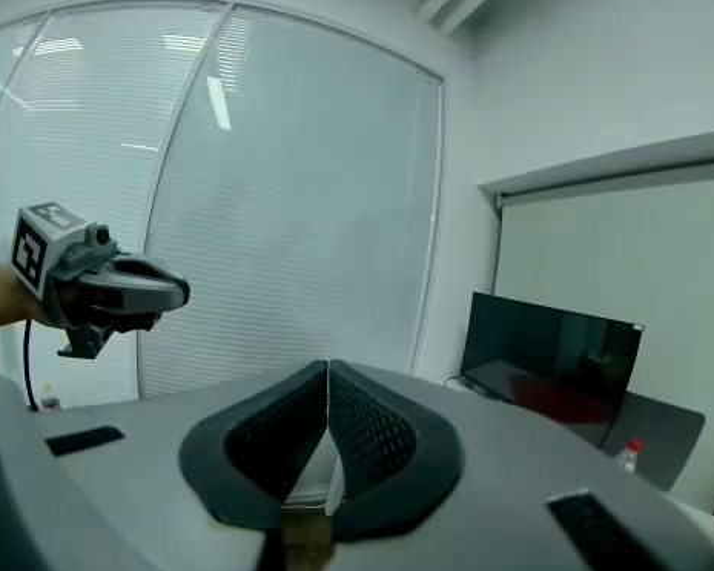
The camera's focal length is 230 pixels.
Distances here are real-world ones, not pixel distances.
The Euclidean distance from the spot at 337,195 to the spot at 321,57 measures 65 centimeters.
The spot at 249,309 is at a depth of 78 centimeters.
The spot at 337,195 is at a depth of 85 centimeters.
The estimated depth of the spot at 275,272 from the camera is 80 centimeters.
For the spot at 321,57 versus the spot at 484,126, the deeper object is the spot at 484,126.
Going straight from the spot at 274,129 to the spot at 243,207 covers 32 centimeters.
